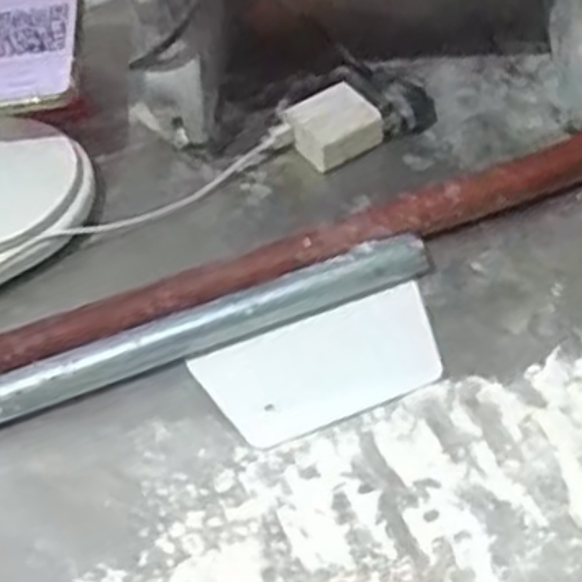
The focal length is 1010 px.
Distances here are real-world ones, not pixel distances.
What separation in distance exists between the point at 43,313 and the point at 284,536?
21.7 cm

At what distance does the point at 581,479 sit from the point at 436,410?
3.47 inches

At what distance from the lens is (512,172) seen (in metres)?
0.67

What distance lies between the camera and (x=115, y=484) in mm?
572

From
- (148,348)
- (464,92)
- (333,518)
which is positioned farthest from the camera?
(464,92)

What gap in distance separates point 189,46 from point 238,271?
0.17m

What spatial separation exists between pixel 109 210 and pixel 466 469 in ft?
1.03

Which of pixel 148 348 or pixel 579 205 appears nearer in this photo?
pixel 148 348

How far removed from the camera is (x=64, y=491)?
572 millimetres

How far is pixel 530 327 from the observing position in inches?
24.25

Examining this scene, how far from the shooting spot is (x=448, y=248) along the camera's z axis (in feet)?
2.16

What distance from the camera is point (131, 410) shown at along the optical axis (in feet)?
1.97

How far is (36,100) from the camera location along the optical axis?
2.256ft

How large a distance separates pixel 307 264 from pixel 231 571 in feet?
0.64

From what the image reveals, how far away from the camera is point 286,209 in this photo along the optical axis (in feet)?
2.27

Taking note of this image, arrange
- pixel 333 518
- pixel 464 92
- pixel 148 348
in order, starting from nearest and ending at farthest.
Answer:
pixel 333 518, pixel 148 348, pixel 464 92

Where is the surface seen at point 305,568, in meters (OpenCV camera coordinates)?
(0.008, 0.143, 0.529)

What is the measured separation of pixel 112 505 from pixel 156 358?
3.70 inches

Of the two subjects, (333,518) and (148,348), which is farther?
(148,348)

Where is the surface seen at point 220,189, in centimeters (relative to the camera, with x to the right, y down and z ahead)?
(-5.0, -7.2, 71.8)

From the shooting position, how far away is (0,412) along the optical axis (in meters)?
0.60

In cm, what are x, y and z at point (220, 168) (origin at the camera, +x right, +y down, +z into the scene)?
(-5.1, -9.0, 73.6)
